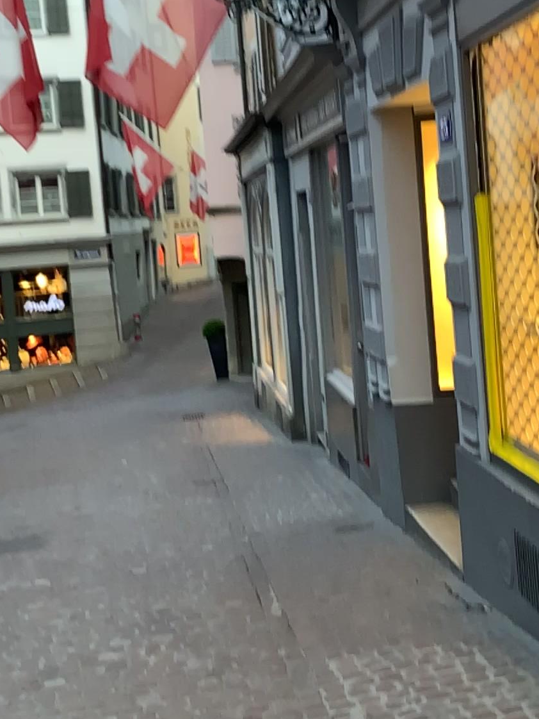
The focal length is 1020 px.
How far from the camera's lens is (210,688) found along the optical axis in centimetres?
462

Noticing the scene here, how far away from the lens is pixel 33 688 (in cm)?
485

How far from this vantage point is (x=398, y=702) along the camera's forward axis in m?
4.24

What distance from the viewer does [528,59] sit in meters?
4.36
